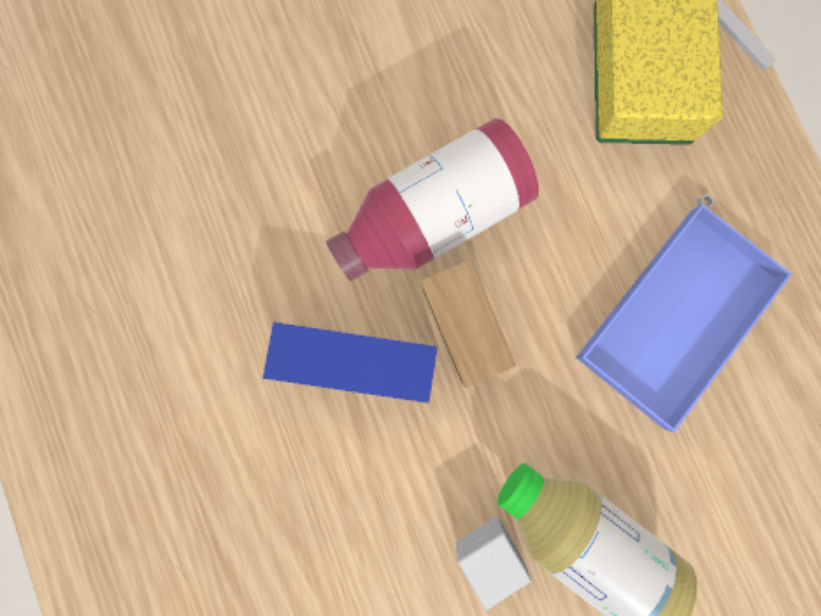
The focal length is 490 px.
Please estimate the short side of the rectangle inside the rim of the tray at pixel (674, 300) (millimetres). 73
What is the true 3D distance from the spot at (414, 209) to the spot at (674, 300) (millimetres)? 194
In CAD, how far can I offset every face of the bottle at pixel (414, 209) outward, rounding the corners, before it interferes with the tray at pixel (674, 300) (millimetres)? 90
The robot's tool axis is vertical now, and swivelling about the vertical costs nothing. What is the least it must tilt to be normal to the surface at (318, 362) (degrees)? 0
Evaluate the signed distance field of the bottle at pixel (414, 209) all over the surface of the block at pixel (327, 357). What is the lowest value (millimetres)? 33
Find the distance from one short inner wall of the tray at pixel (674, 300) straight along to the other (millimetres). 132
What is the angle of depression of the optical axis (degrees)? 84
